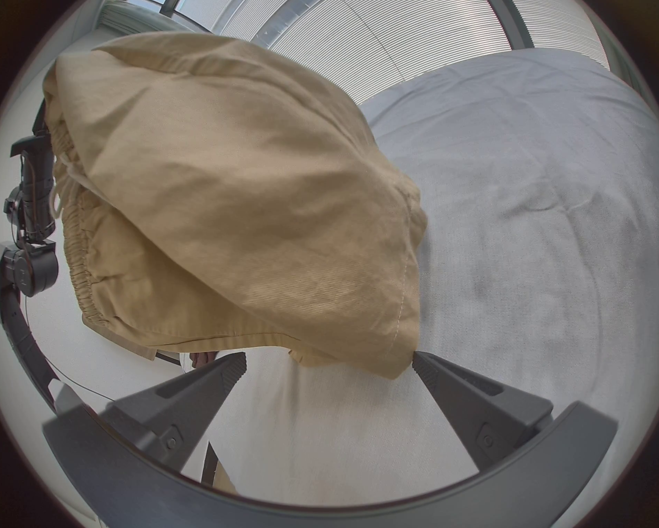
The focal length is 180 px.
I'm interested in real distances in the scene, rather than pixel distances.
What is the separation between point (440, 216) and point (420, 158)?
0.441ft

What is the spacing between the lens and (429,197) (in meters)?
0.201

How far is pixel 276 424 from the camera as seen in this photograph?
17.6 cm

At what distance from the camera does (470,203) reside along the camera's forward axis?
160 mm

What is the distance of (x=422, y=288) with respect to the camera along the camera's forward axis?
15.9cm

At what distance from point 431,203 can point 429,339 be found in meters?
0.156

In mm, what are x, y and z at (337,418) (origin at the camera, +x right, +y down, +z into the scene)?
(8, 152, 143)

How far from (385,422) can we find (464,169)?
0.292 meters

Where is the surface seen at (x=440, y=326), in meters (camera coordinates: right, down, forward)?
(0.094, 0.053, 0.132)

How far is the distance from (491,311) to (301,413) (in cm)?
21.6

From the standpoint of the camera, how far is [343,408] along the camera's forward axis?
14.6 centimetres

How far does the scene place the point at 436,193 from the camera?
197 mm

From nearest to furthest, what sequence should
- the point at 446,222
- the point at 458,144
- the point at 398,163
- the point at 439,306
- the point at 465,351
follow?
1. the point at 465,351
2. the point at 439,306
3. the point at 446,222
4. the point at 458,144
5. the point at 398,163

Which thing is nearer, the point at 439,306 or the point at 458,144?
the point at 439,306

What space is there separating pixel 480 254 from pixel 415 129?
316mm

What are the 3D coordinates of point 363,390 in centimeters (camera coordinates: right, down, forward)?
(3.2, 11.8, 14.5)

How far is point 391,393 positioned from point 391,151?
0.380 meters

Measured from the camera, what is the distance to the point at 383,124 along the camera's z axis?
402 millimetres

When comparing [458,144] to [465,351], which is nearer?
[465,351]

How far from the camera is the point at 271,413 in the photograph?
7.45 inches

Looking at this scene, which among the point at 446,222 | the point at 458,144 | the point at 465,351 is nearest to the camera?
the point at 465,351

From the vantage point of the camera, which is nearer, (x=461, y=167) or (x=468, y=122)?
(x=461, y=167)

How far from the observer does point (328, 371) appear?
17.8 centimetres
